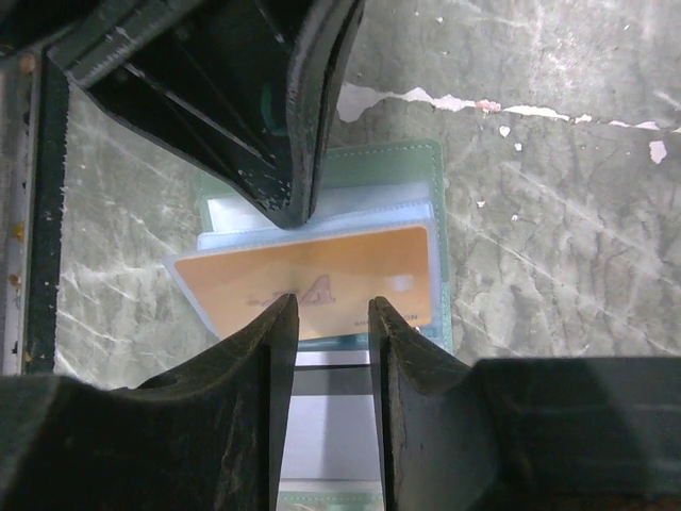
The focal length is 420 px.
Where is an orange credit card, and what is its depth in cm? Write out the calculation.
Position in the image: (334, 276)
Edge pixels: (198, 304), (428, 274)
Size in pixels = √((428 - 198)² + (304 - 274)²) = 232 px
Physical size ≈ 9.0 cm
Distance = focal length · physical size / size in pixels = 420 · 9.0 / 232 = 16.3 cm
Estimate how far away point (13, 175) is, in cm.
20.6
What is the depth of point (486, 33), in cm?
16.7
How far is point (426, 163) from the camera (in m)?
0.175
